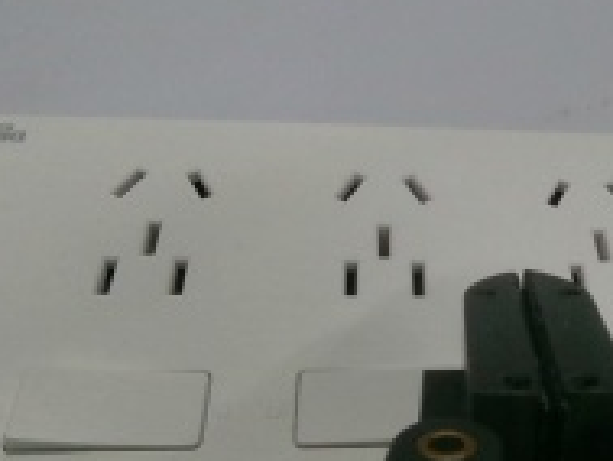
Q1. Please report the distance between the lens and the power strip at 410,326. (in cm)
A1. The power strip at 410,326 sits about 12.5 centimeters away.

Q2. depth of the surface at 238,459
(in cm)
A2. It's 11.1 centimeters away.

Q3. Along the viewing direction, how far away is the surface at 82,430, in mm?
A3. The depth is 115 millimeters.

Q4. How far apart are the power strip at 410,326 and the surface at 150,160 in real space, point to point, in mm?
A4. ~66 millimeters

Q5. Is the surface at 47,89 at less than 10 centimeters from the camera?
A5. No

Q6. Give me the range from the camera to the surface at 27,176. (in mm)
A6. Roughly 154 millimeters from the viewpoint.

